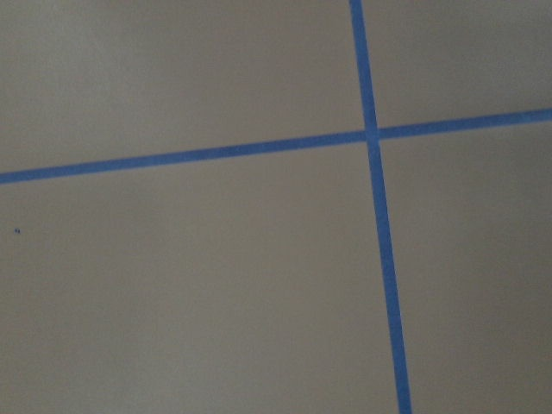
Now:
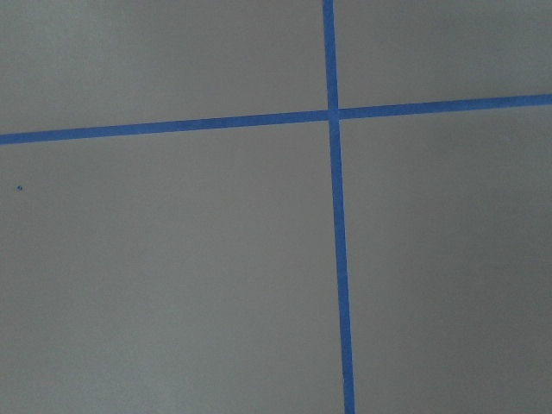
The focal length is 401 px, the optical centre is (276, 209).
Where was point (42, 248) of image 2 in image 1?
[41, 304]
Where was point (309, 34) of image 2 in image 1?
[338, 47]
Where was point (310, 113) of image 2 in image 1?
[345, 134]
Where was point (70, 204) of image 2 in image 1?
[73, 251]
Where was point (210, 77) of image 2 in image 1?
[229, 100]
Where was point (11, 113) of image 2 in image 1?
[8, 151]
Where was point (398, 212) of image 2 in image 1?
[457, 244]
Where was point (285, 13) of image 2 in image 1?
[309, 26]
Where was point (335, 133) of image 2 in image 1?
[375, 155]
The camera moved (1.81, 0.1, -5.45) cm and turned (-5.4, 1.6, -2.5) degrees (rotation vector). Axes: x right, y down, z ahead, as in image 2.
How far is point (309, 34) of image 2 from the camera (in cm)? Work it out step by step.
In image 1: (338, 47)
Lens distortion: small
With the camera's turn undone = (338, 47) rotated by (5.4, -1.6, 2.5) degrees = (337, 5)
Disparity in y = 5 - 34 = -29 px
Pixels from centre = 5 - 209 = -204 px
Depth = (focal length × move down - pixels from centre × move ahead) / disparity = (401 × 0.1 - (-204) × (-5.45)) / (-29) = (40.1 - 1111.8) / (-29) = -1071.7 / (-29) = 37.0 cm
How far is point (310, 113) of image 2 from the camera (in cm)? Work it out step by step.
In image 1: (345, 134)
Lens distortion: small
With the camera's turn undone = (345, 134) rotated by (5.4, -1.6, 2.5) degrees = (339, 97)
Disparity in x = 339 - 310 = 29 px
Pixels from centre = 339 - 276 = 63 px
Depth = (focal length × move right - pixels from centre × move ahead) / disparity = (401 × 1.81 - 63 × (-5.45)) / 29 = (725.81 - (-343.35)) / 29 = 1069.16 / 29 = 36.9 cm
